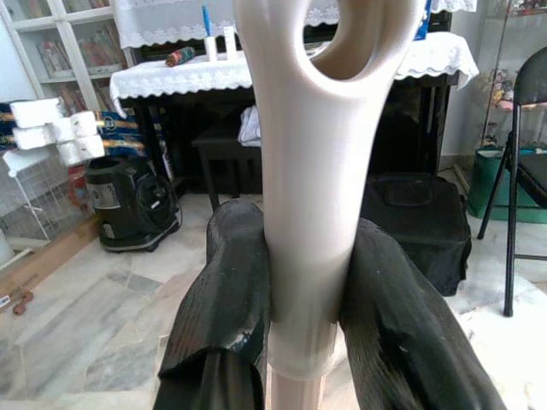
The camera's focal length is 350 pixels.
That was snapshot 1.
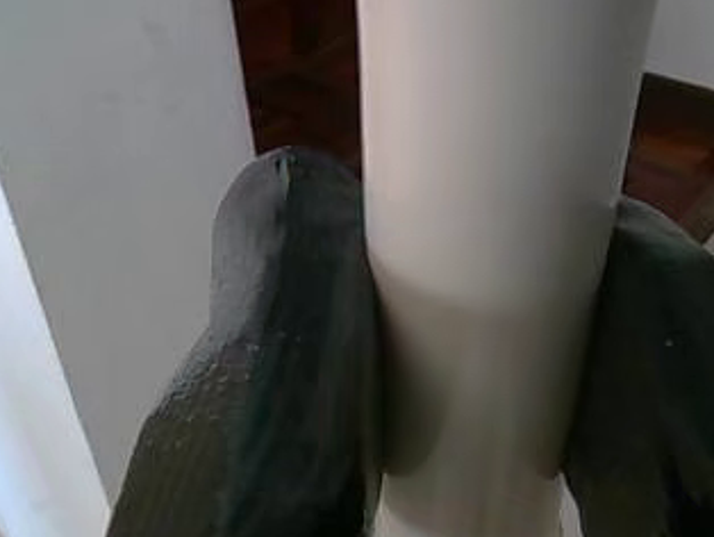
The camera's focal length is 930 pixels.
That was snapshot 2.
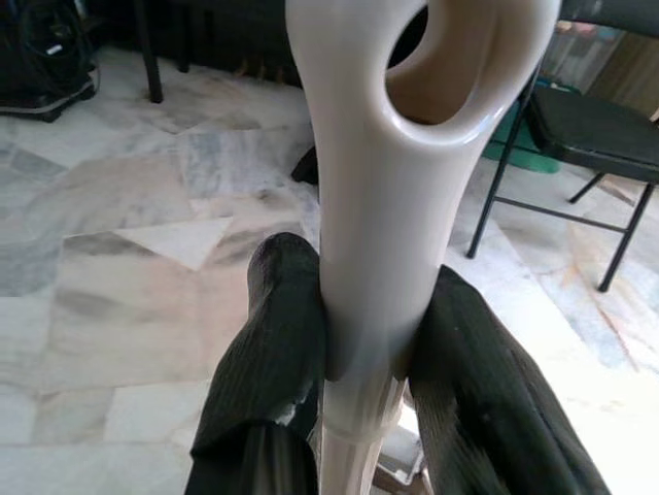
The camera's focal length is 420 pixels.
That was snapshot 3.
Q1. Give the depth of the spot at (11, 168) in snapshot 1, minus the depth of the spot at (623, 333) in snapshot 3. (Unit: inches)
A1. 10.5 in

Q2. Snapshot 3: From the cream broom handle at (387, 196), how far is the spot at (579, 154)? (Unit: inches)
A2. approx. 40.4 in

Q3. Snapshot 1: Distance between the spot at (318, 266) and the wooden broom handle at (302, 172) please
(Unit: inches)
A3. approx. 0.9 in

